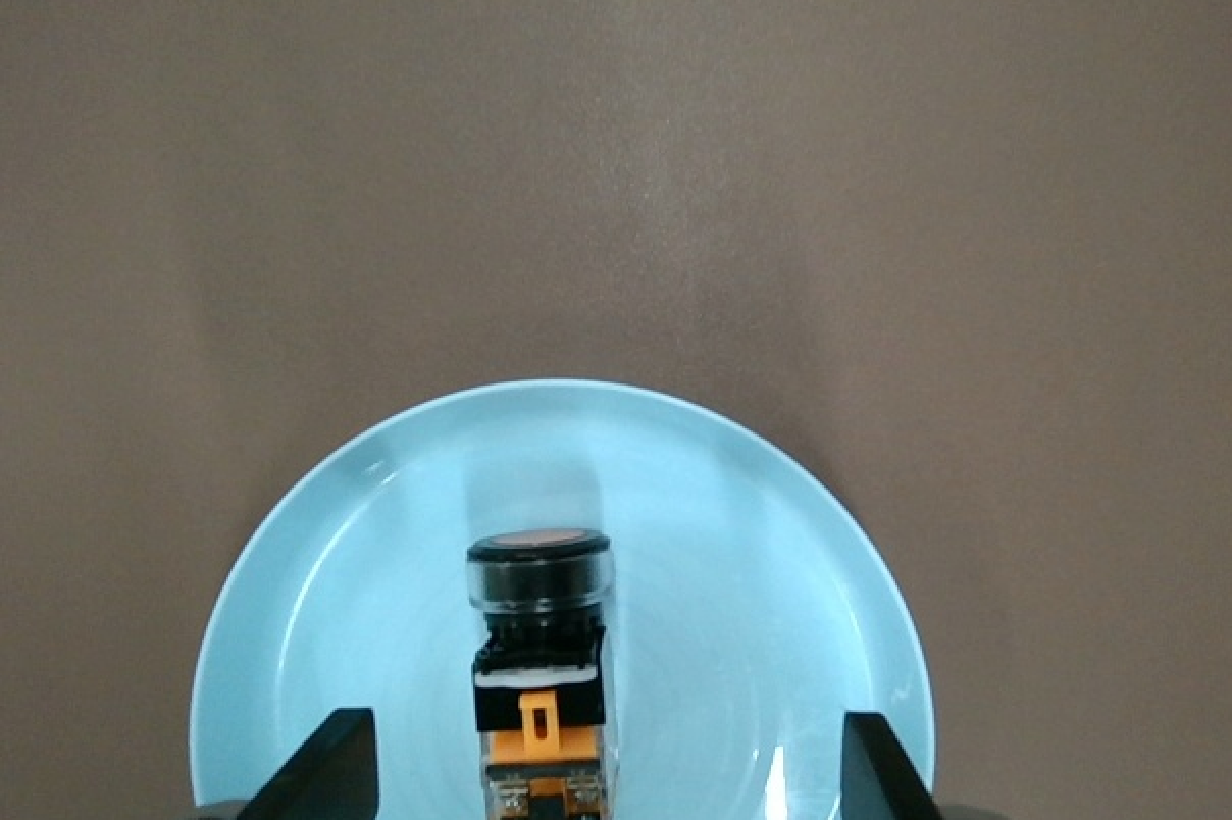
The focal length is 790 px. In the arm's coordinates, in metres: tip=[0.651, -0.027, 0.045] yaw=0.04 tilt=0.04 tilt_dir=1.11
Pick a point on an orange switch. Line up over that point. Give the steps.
Orange switch: at (541, 684)
Spot straight below the gripper: (613, 721)
Error right in the picture ≈ -0.016 m
Error up in the picture ≈ 0.011 m
Picture right, in the arm's axes = (cos(yaw), sin(yaw)) = (cos(0.04), sin(0.04)) = (0.999, 0.040)
Picture up, in the arm's axes = (-sin(yaw), cos(yaw)) = (-0.040, 0.999)
Move = error right × picture right + error up × picture up = -0.016 × (0.999, 0.040) + 0.011 × (-0.040, 0.999) = (-0.016, 0.010) m
Target = tip + move = (0.651, -0.027) + (-0.016, 0.010) = (0.635, -0.017) m
Distance to move = √((-0.016)² + 0.010²) = 0.019 m
Already lined up (within 0.02 m)? 0.019 < 0.02, so yes
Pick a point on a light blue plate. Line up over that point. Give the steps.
Light blue plate: at (776, 572)
Spot straight below the gripper: (613, 721)
Error right in the picture ≈ 0.042 m
Error up in the picture ≈ 0.029 m
Picture right, in the arm's axes = (cos(yaw), sin(yaw)) = (cos(0.04), sin(0.04)) = (0.999, 0.040)
Picture up, in the arm's axes = (-sin(yaw), cos(yaw)) = (-0.040, 0.999)
Move = error right × picture right + error up × picture up = 0.042 × (0.999, 0.040) + 0.029 × (-0.040, 0.999) = (0.041, 0.031) m
Target = tip + move = (0.651, -0.027) + (0.041, 0.031) = (0.692, 0.004) m
Distance to move = √(0.041² + 0.031²) = 0.051 m
Already lined up (within 0.02 m)? 0.051 ≥ 0.02, so no
